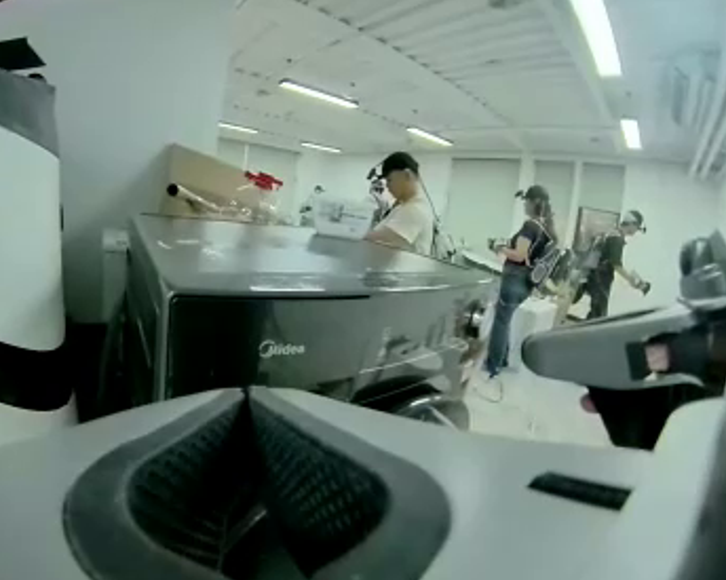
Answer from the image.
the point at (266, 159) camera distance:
495 cm
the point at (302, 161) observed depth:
533 cm
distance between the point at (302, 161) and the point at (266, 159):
68 cm
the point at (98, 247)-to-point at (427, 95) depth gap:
285 cm
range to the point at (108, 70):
88 cm
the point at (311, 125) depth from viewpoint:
507 cm
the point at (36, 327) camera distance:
26 cm
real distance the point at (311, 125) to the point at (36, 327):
564 cm
